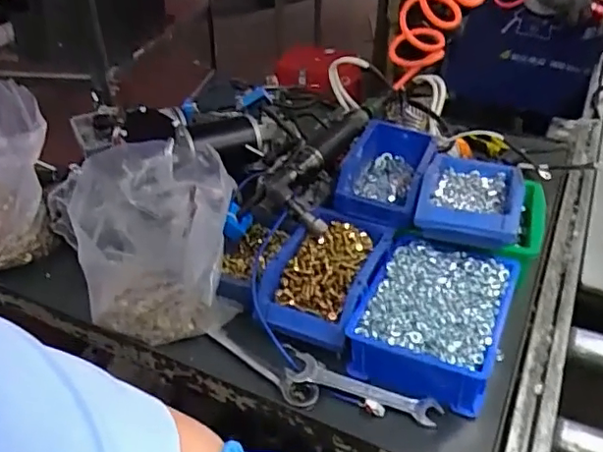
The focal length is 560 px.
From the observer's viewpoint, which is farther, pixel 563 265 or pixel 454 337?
pixel 563 265

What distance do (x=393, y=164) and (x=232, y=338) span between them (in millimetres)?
343

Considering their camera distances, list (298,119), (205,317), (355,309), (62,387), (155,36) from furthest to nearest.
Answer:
(155,36) → (298,119) → (205,317) → (355,309) → (62,387)

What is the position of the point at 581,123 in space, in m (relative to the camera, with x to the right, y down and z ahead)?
(0.560, -0.205, 1.114)

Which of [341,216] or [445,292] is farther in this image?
[341,216]

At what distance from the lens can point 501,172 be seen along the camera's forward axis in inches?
29.95

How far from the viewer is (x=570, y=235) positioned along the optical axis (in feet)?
2.761

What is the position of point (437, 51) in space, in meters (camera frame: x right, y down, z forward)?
(0.195, -0.250, 0.799)

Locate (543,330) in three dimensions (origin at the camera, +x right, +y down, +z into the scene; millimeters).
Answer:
(296, 128, 682)

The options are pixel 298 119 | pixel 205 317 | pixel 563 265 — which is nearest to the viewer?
pixel 205 317

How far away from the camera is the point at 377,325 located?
0.580 m

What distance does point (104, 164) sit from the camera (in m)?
0.745

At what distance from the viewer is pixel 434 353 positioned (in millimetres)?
550

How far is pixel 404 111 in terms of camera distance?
0.908 metres

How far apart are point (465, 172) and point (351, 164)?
0.157 m

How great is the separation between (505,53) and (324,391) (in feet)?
3.965

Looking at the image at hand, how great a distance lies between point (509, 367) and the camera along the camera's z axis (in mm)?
620

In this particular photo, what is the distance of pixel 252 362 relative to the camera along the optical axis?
629 millimetres

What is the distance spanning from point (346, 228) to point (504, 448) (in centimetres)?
30.7

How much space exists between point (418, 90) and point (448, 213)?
394mm

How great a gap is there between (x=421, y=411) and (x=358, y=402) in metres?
0.063

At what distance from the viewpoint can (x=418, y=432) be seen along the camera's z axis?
54.5 cm

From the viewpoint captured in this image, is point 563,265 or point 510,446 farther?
point 563,265
